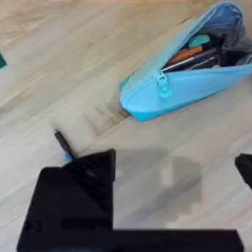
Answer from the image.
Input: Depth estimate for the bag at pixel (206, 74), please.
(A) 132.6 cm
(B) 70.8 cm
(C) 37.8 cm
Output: (C) 37.8 cm
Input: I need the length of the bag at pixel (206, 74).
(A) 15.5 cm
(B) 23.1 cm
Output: (B) 23.1 cm
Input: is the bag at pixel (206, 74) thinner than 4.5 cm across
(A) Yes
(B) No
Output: (B) No
